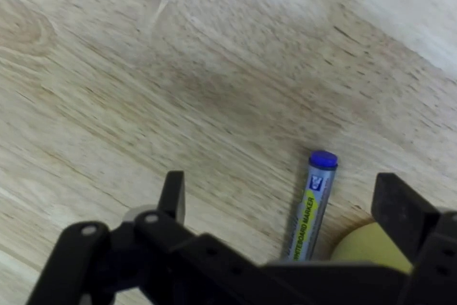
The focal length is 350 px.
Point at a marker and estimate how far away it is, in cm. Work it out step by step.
Pixel: (323, 159)
Edge pixels: (299, 203), (325, 209)
Span in the image = √((325 − 299)² + (209 − 203)²) = 27 px
Real span ≈ 1.7 cm
Distance from the camera = focal length × real span / span in the image = 350 × 1.7 / 27 = 22.0 cm
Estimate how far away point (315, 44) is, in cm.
21.8
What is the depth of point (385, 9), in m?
0.207
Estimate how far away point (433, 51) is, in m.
0.211
